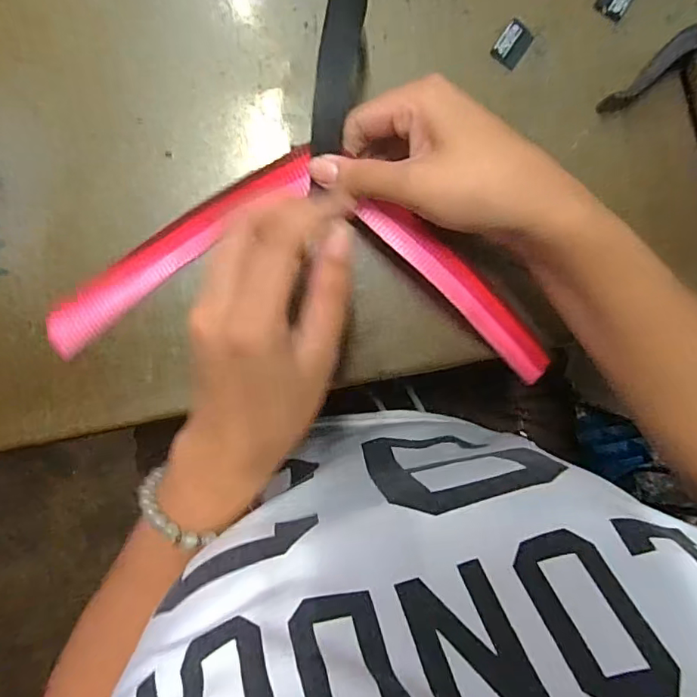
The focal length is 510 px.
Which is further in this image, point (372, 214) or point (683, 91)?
point (683, 91)

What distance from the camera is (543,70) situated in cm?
32.4

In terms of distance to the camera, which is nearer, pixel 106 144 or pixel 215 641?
pixel 215 641

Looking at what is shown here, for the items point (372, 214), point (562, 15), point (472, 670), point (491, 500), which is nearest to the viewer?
point (472, 670)

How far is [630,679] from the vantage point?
160 millimetres

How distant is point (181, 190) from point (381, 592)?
247 mm

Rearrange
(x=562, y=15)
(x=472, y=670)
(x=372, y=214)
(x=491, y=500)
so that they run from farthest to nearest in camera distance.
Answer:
1. (x=562, y=15)
2. (x=372, y=214)
3. (x=491, y=500)
4. (x=472, y=670)

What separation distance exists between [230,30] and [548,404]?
1.262ft

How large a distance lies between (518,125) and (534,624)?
0.281 m

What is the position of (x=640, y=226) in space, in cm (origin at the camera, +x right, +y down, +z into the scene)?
(19.1, -8.0, 33.5)

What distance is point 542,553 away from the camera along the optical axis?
7.68 inches

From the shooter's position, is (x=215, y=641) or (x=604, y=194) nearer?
(x=215, y=641)

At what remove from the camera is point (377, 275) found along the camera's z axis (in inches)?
12.60

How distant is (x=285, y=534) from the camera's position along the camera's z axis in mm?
226

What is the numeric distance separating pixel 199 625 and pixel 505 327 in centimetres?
22.7

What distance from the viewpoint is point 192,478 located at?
244 mm

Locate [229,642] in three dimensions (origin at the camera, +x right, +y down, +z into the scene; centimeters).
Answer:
(-4.3, 10.5, 18.4)

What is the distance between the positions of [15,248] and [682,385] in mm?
375

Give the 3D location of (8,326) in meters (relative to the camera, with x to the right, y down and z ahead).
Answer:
(-0.203, -0.013, 0.307)

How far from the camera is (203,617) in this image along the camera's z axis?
0.647 feet

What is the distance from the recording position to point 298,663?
17.2cm

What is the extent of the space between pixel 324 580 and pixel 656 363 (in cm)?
19.0

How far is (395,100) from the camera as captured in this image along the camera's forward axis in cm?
24.1
